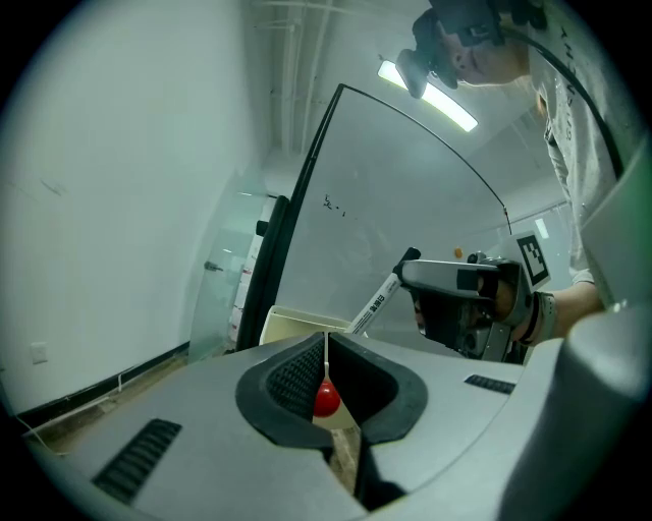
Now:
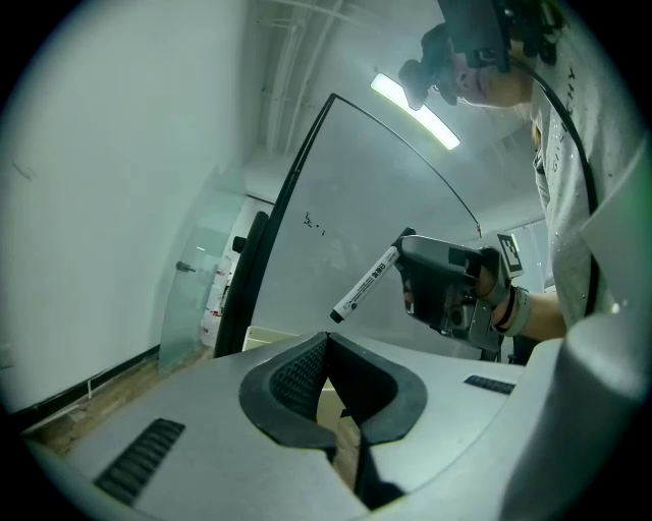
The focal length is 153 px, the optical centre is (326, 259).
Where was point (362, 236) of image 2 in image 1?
[385, 223]
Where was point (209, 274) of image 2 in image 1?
[236, 274]
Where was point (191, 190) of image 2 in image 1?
[213, 195]
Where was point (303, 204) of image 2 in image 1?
[323, 194]
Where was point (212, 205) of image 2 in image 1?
[235, 207]
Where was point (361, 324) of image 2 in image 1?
[387, 317]
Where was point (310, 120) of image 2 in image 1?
[322, 116]
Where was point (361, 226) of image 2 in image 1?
[383, 213]
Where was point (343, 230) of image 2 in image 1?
[366, 218]
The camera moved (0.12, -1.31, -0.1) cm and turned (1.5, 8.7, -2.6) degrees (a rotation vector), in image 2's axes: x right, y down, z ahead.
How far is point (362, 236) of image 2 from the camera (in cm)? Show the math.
Same point in image 1: (385, 223)
Lens distortion: small
Without the rotation = (385, 223) rotated by (-1.5, -8.7, 2.6) degrees = (361, 231)
Parallax in y = 231 - 236 = -5 px, too small to triangulate
Depth ≈ 32.2 cm
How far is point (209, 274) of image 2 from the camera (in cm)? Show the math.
Same point in image 1: (236, 274)
Lens distortion: too large to triangulate
Depth ≈ 185.9 cm
